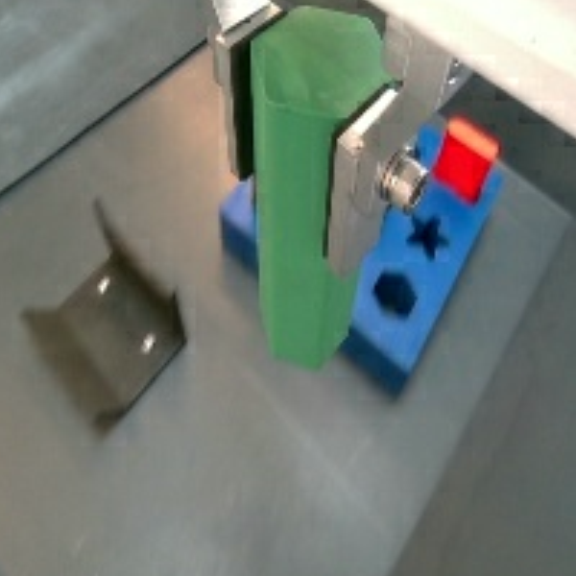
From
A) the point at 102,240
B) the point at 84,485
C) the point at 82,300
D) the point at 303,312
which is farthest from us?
the point at 102,240

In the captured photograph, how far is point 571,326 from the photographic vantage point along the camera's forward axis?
43.8 cm

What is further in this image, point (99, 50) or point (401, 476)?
point (99, 50)

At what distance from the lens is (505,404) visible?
1.400 ft

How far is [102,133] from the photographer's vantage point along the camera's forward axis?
1.885ft

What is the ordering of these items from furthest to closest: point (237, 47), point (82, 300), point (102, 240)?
1. point (102, 240)
2. point (82, 300)
3. point (237, 47)

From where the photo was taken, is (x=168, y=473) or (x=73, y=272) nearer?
(x=168, y=473)

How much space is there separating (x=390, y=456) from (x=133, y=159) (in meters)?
0.40

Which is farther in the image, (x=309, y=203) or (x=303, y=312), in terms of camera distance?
(x=303, y=312)

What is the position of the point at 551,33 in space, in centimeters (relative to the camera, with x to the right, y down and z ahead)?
(3.8, -2.8, 6.6)

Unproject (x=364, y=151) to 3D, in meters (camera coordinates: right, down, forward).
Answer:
(0.018, -0.025, 0.108)

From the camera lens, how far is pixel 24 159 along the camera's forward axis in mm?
535

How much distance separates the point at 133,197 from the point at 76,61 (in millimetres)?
160

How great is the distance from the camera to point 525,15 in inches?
2.63

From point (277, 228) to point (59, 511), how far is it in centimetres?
35.5

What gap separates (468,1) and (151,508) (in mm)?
399

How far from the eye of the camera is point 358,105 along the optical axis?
0.377ft

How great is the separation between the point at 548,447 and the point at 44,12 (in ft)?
2.11

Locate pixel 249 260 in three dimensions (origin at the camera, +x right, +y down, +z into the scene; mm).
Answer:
(-42, -22, 488)

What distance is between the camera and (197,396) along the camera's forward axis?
438mm

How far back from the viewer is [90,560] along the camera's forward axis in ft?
1.23

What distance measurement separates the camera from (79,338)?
44.9 centimetres
